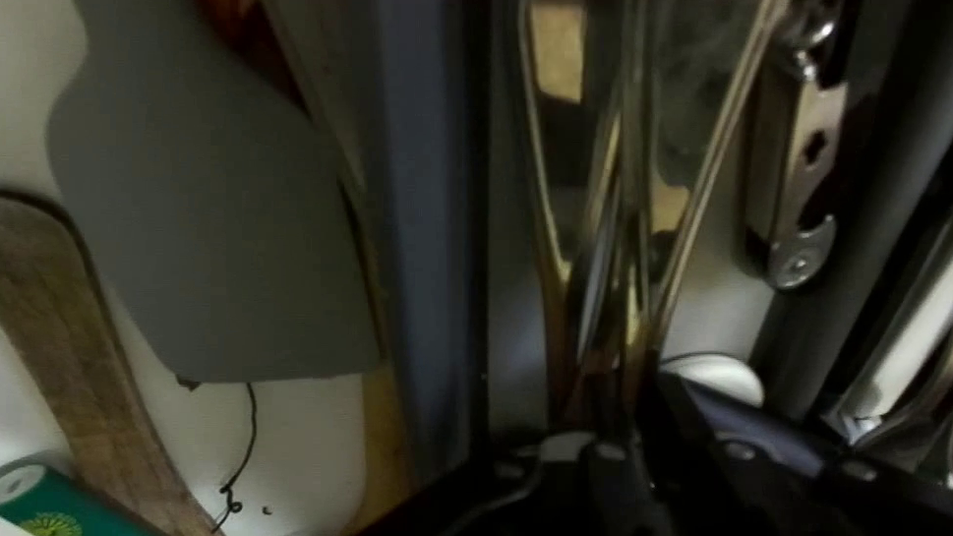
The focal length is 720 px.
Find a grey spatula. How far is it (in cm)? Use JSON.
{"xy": [208, 205], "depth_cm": 15.0}
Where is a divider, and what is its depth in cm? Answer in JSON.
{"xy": [900, 186], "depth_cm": 16.6}
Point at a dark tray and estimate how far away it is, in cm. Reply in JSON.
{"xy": [425, 235], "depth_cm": 12.5}
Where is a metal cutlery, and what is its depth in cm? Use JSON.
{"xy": [631, 235], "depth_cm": 15.1}
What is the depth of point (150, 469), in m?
0.229
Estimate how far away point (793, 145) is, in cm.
14.9
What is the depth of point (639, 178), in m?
0.144
